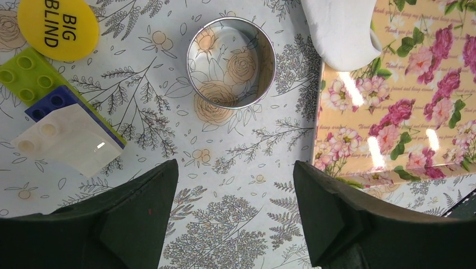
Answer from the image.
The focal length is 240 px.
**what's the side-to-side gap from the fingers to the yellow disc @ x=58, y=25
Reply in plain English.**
I need to move sideways to line up with the yellow disc @ x=58, y=25, and the move is 12.9 cm to the left.

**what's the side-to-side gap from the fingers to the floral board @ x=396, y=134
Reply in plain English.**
I need to move sideways to line up with the floral board @ x=396, y=134, and the move is 18.8 cm to the right.

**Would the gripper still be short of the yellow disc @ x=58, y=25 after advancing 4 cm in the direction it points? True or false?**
true

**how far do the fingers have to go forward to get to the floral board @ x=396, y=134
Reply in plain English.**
Along the gripper's pointing direction, the floral board @ x=396, y=134 lies ahead of the fingertips by 10.3 cm.

